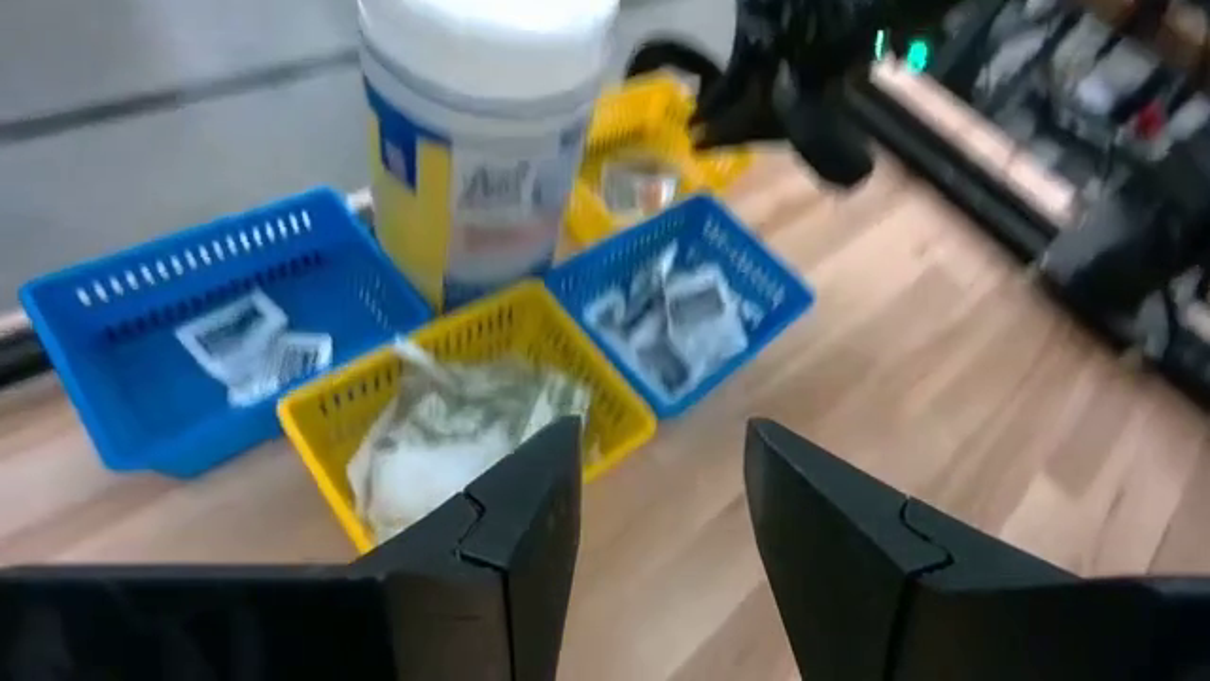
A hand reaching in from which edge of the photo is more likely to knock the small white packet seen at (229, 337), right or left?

left

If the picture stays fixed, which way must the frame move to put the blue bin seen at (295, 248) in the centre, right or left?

left

